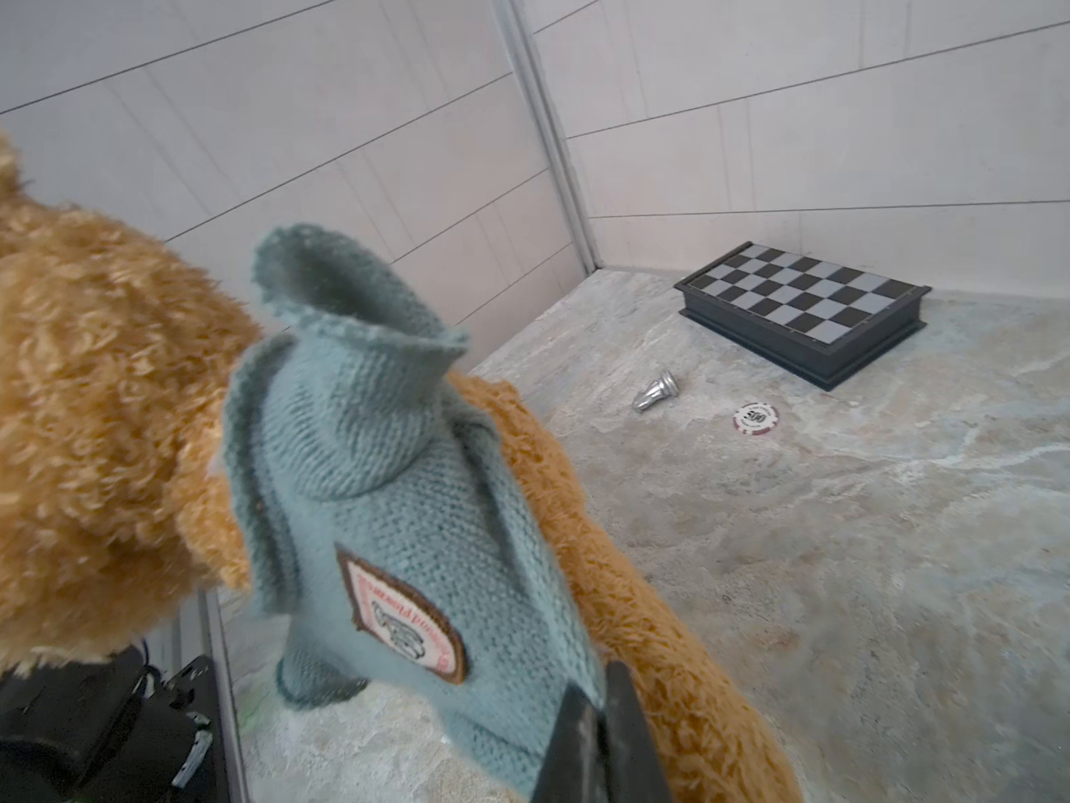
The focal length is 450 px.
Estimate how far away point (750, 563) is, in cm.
33.4
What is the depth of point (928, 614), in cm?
27.3
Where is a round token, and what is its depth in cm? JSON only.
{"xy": [754, 416], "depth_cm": 43.0}
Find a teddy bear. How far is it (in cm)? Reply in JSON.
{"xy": [112, 341], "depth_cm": 12.2}
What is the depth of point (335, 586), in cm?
10.6
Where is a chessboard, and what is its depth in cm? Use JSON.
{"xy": [821, 316], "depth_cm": 44.5}
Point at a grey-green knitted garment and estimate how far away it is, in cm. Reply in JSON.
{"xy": [402, 559], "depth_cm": 9.6}
